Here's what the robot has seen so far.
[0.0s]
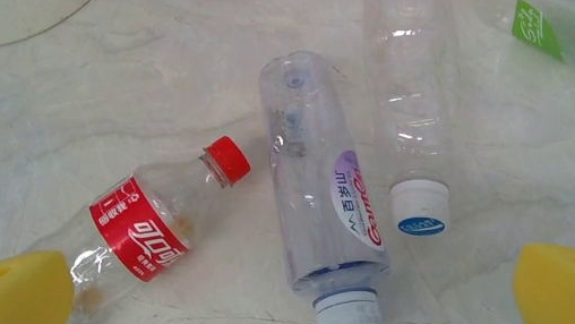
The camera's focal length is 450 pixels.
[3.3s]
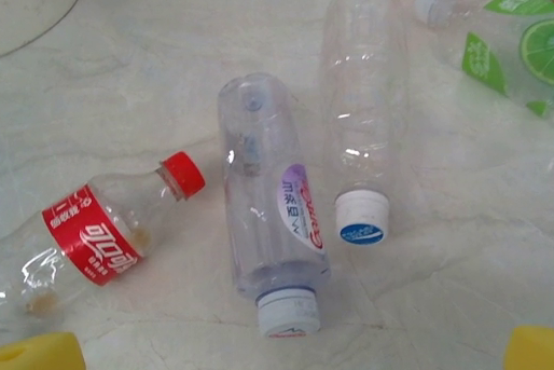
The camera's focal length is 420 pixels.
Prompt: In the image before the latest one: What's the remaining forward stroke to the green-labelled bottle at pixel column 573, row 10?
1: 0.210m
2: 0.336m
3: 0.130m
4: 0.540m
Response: 1: 0.210m

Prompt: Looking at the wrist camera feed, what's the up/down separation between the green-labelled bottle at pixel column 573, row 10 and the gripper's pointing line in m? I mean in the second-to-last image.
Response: Up by 0.001m

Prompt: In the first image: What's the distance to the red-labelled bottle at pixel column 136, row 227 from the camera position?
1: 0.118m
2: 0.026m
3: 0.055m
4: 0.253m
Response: 4: 0.253m

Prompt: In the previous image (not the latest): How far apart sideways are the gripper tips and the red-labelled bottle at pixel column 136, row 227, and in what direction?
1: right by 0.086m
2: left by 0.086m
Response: 2: left by 0.086m

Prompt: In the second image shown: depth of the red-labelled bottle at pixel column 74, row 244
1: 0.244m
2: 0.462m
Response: 1: 0.244m

